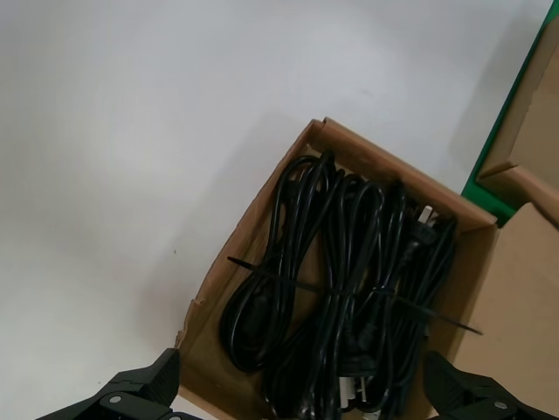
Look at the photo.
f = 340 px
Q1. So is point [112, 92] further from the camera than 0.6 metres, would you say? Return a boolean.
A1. false

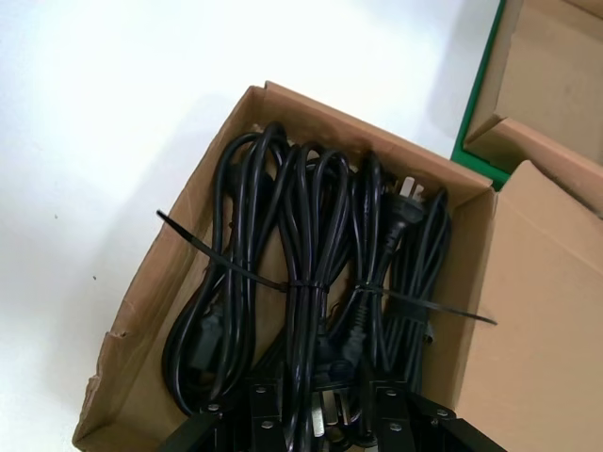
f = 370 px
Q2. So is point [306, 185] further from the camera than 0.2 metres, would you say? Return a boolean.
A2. true

